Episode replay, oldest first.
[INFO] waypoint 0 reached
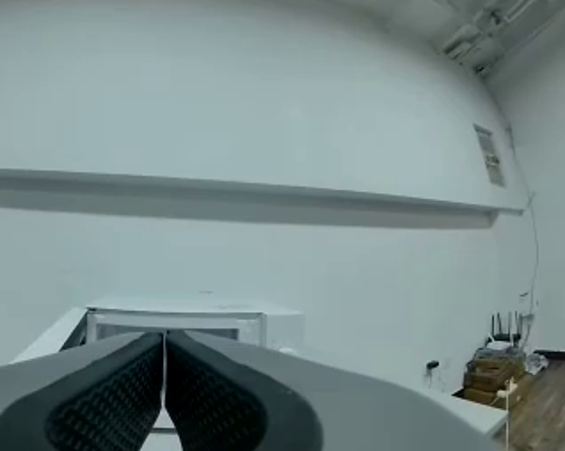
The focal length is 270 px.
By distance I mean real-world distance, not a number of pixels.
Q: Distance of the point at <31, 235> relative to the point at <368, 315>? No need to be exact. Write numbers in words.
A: one hundred seventy-eight centimetres
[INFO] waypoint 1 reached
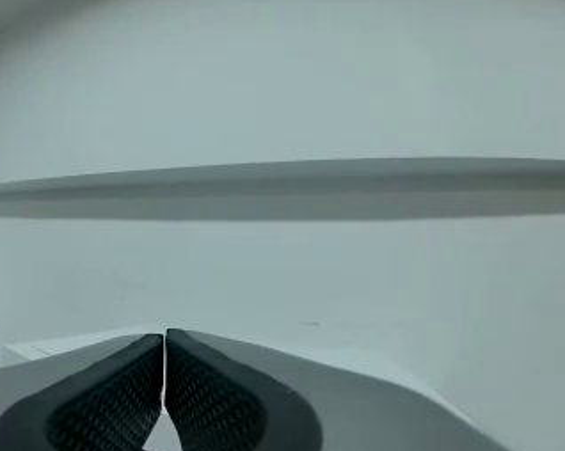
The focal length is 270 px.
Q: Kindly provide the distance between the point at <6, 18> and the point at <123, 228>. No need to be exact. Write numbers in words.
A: two hundred twenty-nine centimetres
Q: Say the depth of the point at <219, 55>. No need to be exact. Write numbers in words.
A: ninety-three centimetres
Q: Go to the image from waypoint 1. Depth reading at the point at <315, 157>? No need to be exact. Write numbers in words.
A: eighty-four centimetres
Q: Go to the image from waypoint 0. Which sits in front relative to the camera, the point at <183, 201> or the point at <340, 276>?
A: the point at <183, 201>
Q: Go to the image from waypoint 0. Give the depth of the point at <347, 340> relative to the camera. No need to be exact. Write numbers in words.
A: one hundred forty-nine centimetres
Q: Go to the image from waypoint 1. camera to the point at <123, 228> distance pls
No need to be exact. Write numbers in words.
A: ninety-one centimetres
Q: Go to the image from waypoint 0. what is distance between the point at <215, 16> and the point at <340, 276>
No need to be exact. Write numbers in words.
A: one hundred sixty-three centimetres
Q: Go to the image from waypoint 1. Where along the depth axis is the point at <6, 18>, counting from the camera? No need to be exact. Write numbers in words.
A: ninety-nine centimetres
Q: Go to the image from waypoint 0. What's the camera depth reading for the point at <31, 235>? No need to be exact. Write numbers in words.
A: eighty-one centimetres
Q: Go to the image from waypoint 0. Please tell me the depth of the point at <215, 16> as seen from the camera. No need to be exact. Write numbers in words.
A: one hundred thirty centimetres
